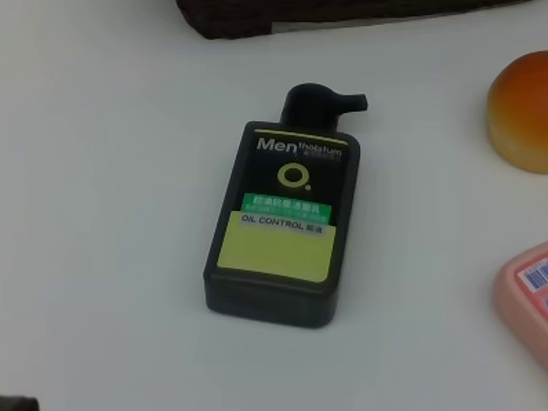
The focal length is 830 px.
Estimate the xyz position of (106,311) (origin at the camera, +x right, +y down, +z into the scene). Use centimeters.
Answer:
(-8.4, 5.3, 41.9)

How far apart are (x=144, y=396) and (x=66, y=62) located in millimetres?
232

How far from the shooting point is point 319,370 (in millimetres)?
402

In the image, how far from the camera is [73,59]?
20.70 inches

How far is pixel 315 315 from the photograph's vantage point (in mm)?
400

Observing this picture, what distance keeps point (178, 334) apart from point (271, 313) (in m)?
0.047

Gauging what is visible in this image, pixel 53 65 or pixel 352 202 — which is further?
pixel 53 65

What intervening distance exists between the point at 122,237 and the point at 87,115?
93 mm

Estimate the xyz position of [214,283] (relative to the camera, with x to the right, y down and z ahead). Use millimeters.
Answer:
(-28, 37, 391)

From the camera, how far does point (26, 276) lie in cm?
43.1

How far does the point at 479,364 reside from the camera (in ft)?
1.326

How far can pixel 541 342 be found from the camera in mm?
389

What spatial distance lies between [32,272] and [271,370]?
0.135 metres

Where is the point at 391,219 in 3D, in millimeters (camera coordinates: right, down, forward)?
(64, 8, 454)

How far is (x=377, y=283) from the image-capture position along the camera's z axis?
1.413 feet

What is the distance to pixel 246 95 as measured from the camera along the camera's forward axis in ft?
1.671

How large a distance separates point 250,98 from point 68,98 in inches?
4.32

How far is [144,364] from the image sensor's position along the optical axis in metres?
0.402

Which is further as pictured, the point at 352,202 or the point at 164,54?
the point at 164,54

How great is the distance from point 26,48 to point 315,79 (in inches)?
7.19
